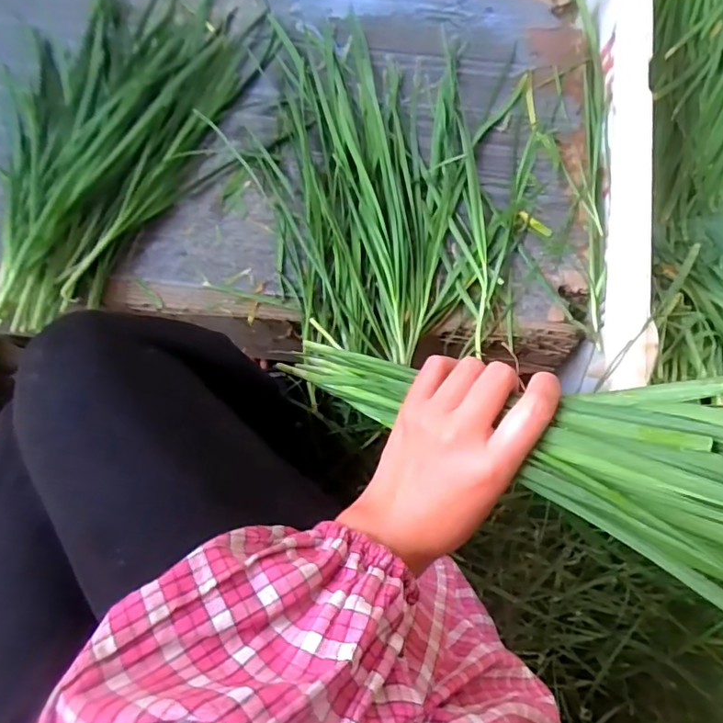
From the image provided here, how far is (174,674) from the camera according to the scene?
194 millimetres

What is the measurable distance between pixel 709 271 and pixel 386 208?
34.3 cm

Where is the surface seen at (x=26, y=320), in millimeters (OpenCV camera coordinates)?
(-268, -33, 428)

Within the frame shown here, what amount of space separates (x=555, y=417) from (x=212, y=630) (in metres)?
0.164

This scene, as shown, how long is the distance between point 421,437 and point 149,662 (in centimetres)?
14.1

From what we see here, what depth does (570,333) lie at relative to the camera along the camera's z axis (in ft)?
1.367

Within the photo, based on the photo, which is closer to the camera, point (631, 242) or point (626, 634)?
point (631, 242)

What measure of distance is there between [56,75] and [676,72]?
0.640 metres

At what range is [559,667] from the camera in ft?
2.019

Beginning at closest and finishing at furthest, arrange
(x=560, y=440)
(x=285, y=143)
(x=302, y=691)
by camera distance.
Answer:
(x=302, y=691), (x=560, y=440), (x=285, y=143)

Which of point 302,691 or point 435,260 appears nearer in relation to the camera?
point 302,691

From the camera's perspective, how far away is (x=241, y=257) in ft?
1.556

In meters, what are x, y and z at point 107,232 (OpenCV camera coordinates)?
(-0.222, -0.113, 0.465)

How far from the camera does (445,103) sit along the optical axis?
1.700 feet

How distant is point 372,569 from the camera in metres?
0.237

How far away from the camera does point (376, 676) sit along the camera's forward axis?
0.688 feet

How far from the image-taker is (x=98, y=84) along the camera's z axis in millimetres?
510

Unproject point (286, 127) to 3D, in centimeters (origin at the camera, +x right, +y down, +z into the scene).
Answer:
(-7.3, -22.7, 51.3)

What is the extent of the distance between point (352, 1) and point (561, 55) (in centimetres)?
22.5

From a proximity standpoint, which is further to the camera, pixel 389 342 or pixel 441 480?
pixel 389 342

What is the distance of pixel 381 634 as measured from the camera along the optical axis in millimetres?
222

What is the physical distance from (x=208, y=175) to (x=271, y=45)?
16.4cm

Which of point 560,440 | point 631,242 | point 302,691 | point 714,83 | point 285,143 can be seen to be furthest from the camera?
point 714,83
